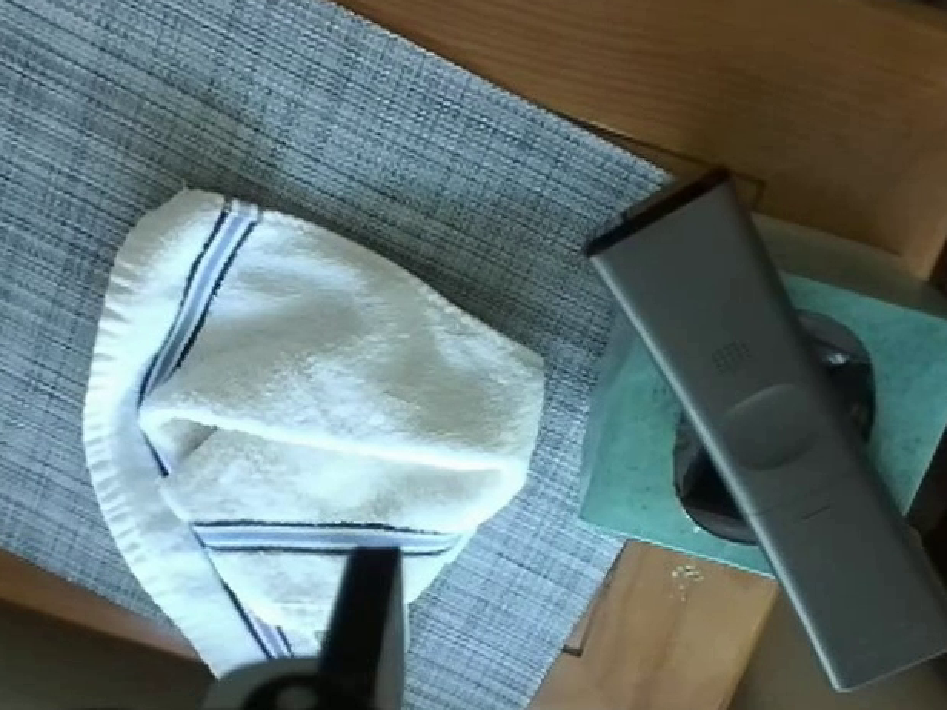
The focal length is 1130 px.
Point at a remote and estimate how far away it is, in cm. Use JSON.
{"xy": [784, 421], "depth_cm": 39.7}
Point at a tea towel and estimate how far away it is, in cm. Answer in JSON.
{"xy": [335, 409], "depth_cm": 53.7}
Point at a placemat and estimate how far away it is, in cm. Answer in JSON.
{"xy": [14, 83], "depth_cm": 51.8}
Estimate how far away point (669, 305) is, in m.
0.381
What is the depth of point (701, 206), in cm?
36.9
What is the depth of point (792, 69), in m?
0.476
